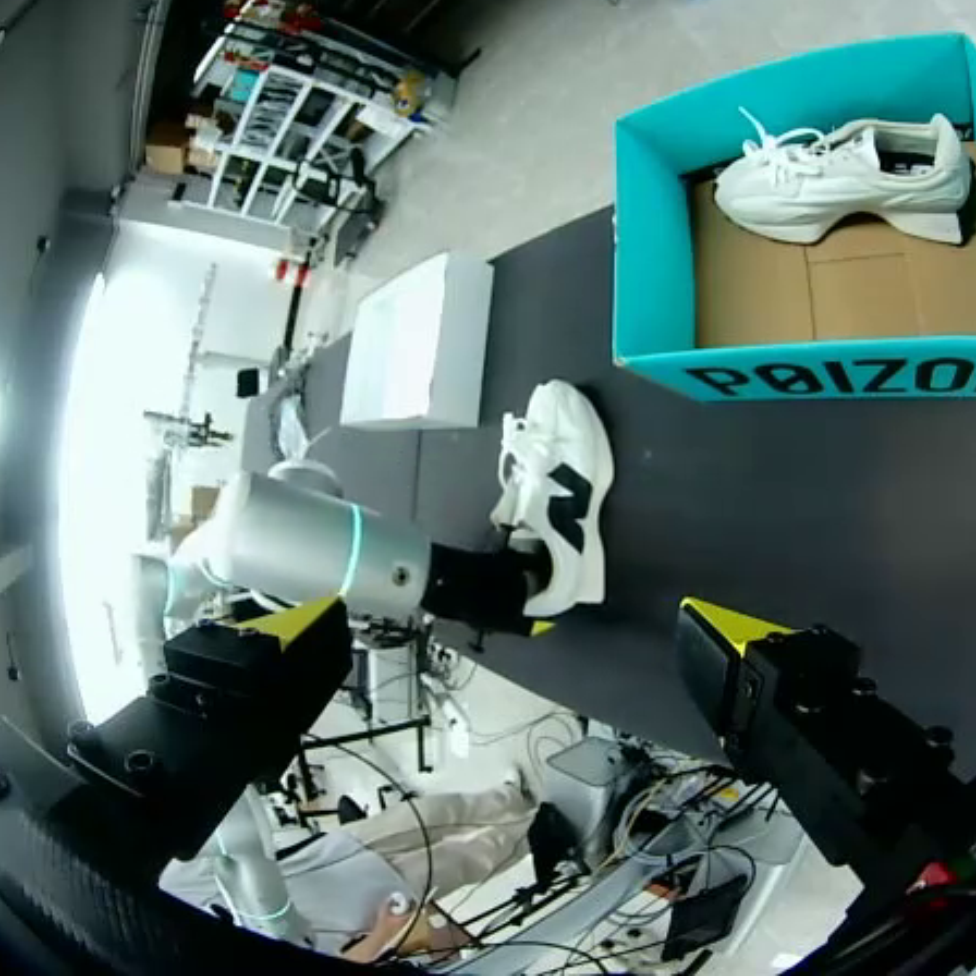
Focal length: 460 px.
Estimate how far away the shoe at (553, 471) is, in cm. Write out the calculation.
True size ≈ 28.1 cm
Edges: (541, 614), (562, 382)
Size in pixels = √((562 − 541)² + (614 − 382)²) = 233 px
Depth = focal length × true size ÷ size in pixels = 460 × 28.1 ÷ 233 = 55.5 cm
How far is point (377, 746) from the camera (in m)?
2.510
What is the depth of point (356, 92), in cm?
244.2
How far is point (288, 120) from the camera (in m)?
2.598
